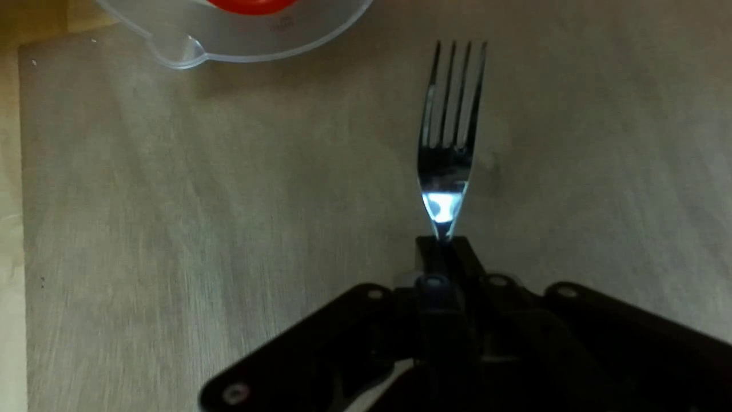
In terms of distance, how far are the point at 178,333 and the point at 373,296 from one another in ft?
0.571

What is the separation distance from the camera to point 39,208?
0.267m

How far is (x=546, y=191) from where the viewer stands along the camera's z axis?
0.251 meters

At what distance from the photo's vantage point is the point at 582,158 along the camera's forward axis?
0.255 metres

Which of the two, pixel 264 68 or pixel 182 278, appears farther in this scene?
pixel 264 68

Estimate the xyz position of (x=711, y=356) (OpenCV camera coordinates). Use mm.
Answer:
(76, 33, 93)

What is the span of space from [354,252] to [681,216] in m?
0.190

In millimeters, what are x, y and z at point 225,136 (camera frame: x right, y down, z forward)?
(-93, -47, 273)

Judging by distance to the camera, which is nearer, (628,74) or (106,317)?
(106,317)

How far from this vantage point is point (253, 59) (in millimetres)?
247

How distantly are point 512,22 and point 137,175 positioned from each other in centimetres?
26.7

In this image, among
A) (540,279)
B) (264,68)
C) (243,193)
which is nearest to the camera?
(540,279)

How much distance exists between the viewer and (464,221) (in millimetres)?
249

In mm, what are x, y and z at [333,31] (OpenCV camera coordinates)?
(-21, -101, 242)

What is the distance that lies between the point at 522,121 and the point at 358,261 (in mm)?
136

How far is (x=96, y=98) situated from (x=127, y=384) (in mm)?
187

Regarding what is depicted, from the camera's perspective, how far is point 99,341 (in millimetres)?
243

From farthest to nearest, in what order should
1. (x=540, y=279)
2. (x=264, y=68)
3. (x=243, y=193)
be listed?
(x=264, y=68)
(x=243, y=193)
(x=540, y=279)

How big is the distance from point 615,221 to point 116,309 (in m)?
0.297

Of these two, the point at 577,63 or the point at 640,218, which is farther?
the point at 577,63

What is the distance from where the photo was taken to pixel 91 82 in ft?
0.949

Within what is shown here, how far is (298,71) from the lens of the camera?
28.2cm

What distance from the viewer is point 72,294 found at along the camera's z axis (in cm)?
25.1
